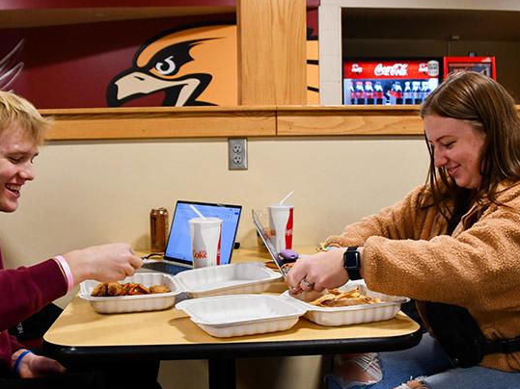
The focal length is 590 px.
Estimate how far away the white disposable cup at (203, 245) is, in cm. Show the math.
Opposite edges: (204, 217), (204, 267)
Actual span ~ 13.7 cm
Span in pixels = 267 - 217 = 50 px
Distance = focal length * actual span / span in pixels = 590 * 13.7 / 50 = 161.7 cm
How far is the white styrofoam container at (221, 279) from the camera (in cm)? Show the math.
Opposite edges: (176, 283), (281, 275)
Actual span ~ 25.7 cm
Span in pixels = sqrt((281 - 176)**2 + (283 - 275)**2) = 105 px
Distance = focal length * actual span / span in pixels = 590 * 25.7 / 105 = 144.4 cm
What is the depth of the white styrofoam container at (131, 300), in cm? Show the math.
Opposite edges: (78, 295), (179, 287)
Actual span ~ 21.6 cm
Span in pixels = sqrt((179 - 78)**2 + (295 - 287)**2) = 101 px
Distance = focal length * actual span / span in pixels = 590 * 21.6 / 101 = 126.2 cm
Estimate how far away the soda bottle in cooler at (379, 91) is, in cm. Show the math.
Opposite edges: (379, 80), (378, 105)
Actual span ~ 23.7 cm
Span in pixels = sqrt((379 - 378)**2 + (105 - 80)**2) = 25 px
Distance = focal length * actual span / span in pixels = 590 * 23.7 / 25 = 559.3 cm
